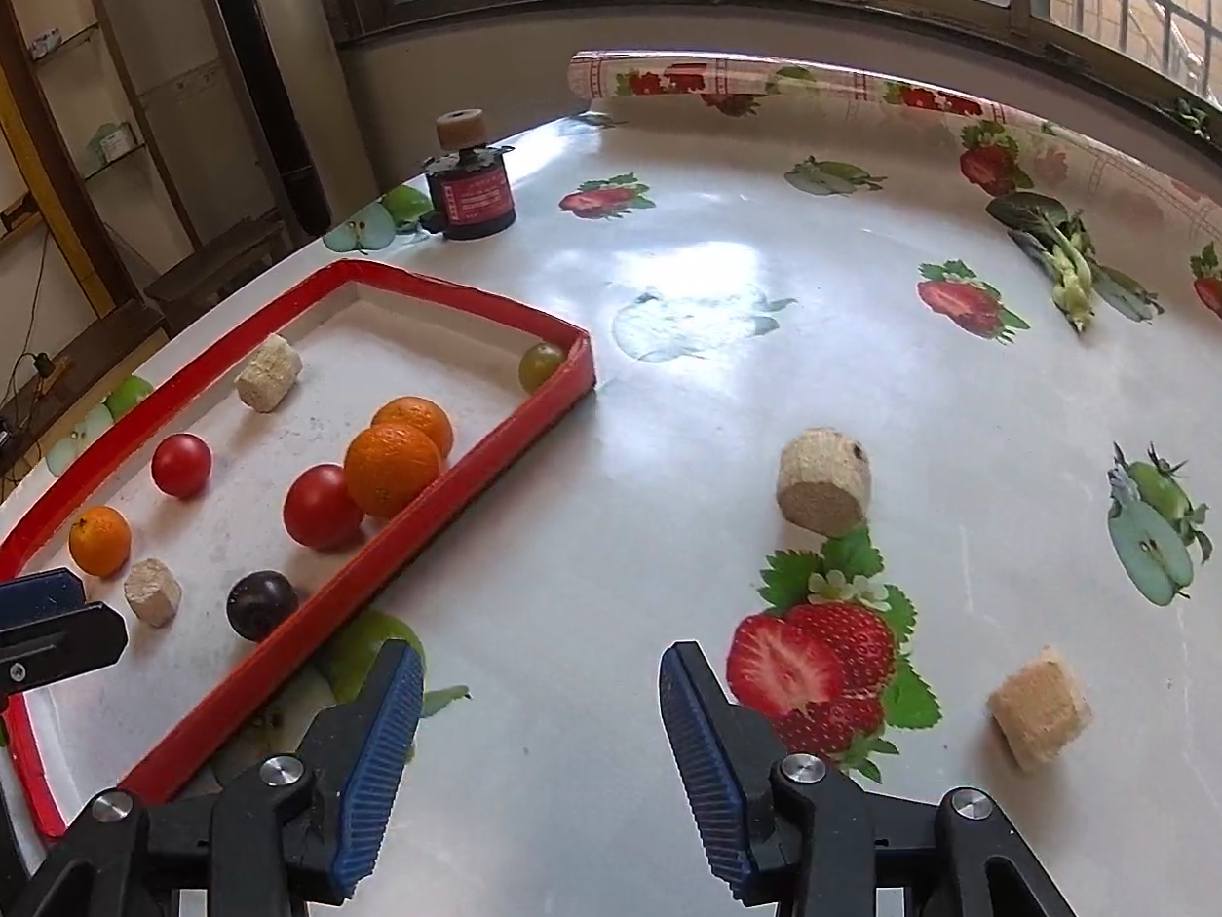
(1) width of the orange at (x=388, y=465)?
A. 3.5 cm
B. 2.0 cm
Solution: A. 3.5 cm
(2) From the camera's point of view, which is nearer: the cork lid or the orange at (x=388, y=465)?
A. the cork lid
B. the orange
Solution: B. the orange
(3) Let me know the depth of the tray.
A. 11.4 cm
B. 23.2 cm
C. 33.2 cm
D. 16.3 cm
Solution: C. 33.2 cm
